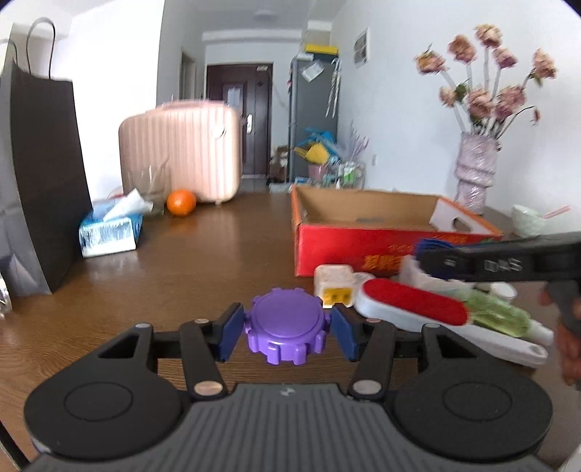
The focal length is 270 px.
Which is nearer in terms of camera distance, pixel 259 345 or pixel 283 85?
pixel 259 345

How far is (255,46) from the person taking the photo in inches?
144.72

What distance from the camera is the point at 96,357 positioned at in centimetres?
6.2

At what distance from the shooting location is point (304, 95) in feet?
8.870

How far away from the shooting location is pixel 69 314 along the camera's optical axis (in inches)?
8.97

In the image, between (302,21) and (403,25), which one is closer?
(403,25)

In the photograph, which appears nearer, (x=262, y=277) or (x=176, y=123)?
(x=262, y=277)

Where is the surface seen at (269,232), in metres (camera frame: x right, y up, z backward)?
(-0.033, 0.018, -0.467)

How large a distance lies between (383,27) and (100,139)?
2.826 meters

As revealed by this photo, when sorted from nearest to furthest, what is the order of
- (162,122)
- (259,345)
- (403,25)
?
(259,345) < (162,122) < (403,25)

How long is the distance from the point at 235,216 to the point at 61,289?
0.353 metres

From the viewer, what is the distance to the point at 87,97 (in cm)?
198.3

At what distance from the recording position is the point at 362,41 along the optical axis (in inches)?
70.98

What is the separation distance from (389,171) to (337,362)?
66.65 inches

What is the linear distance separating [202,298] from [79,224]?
11.44 inches

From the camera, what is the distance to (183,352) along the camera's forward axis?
76 millimetres

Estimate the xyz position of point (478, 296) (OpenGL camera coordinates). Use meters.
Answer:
(0.212, -0.060, -0.246)

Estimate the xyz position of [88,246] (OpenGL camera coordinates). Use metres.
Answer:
(-0.318, -0.006, -0.345)

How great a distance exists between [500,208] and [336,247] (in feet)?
2.632

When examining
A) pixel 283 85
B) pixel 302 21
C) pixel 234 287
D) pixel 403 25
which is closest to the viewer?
pixel 234 287

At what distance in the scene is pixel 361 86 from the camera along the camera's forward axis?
6.644ft

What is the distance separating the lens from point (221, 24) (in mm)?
3026

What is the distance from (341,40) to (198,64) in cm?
230.9
